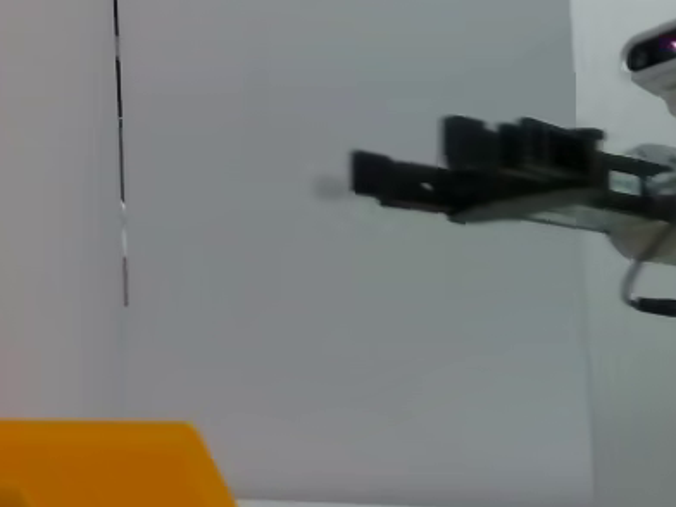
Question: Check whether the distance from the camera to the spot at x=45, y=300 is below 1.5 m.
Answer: yes

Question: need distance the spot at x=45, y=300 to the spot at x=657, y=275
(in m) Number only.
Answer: 1.878

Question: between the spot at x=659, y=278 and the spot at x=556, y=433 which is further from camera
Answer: spot at x=659, y=278

